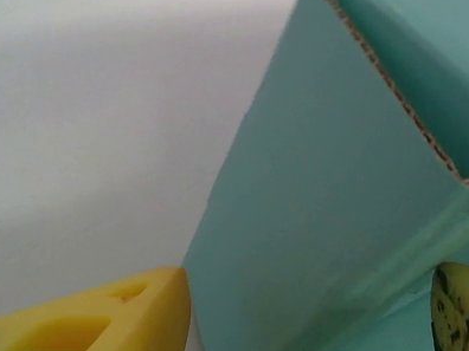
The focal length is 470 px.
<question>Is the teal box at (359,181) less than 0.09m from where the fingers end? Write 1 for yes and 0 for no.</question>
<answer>1</answer>
